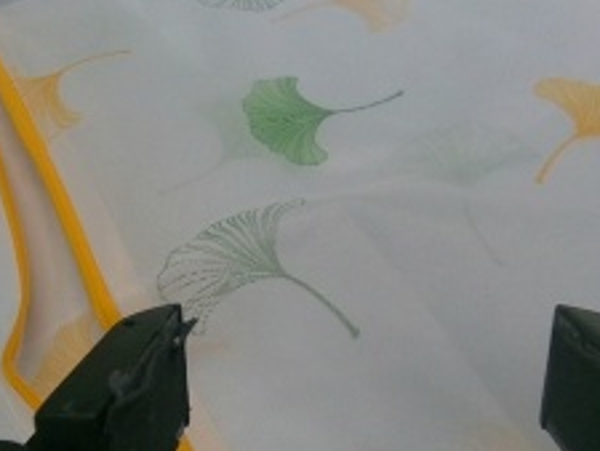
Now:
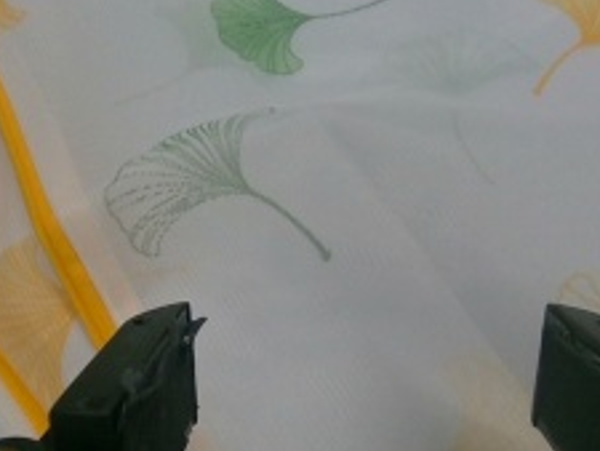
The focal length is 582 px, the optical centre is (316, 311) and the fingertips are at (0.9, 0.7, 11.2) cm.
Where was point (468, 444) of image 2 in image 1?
out of view
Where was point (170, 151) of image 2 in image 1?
[212, 239]
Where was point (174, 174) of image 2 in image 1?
[217, 261]
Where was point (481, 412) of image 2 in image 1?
out of view
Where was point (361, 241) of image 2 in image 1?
[386, 320]
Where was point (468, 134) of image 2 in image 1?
[479, 220]
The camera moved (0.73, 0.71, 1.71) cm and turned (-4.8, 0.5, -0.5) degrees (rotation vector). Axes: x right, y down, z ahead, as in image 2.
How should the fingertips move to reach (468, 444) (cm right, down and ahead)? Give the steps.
Match in image 1: out of view, so can't triangulate
Estimated depth ≈ 13.3 cm
Right of the camera = (x - centre x) · depth / focal length = (468 - 316) · 13.3 / 582 = 3.5 cm
Down from the camera = (y - centre y) · depth / focal length = (444 - 311) · 13.3 / 582 = 3.0 cm
From the fingertips = (right, down, depth) - fingertips = (3.5, 3.0, 13.3) - (0.9, 0.7, 11.2) = (2.6, 2.3, 2.1) cm
If I closed now, would that point be between the fingertips? no
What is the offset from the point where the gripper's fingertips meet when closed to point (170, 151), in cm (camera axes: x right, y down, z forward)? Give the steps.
Match in image 1: (212, 239)
Lens distortion: small
Corrected for the turn = (212, 239) rotated by (4.8, -0.5, 0.5) degrees = (206, 188)
Shift in y = 188 - 151 = 37 px
Pixels from centre = 188 - 311 = -123 px
Depth = (focal length · move down - pixels from centre · move ahead) / shift = (582 · 0.71 - (-123) · 1.71) / 37 = (413.22 - (-210.33)) / 37 = 623.55 / 37 = 16.9 cm
Right of the camera = (x - centre x) · depth / focal length = (170 - 316) · 16.9 / 582 = -4.2 cm
Down from the camera = (y - centre y) · depth / focal length = (151 - 311) · 16.9 / 582 = -4.6 cm
From the fingertips = (right, down, depth) - fingertips = (-4.2, -4.6, 16.9) - (0.9, 0.7, 11.2) = (-5.1, -5.3, 5.7) cm
If I closed now, would that point be between the fingertips? no
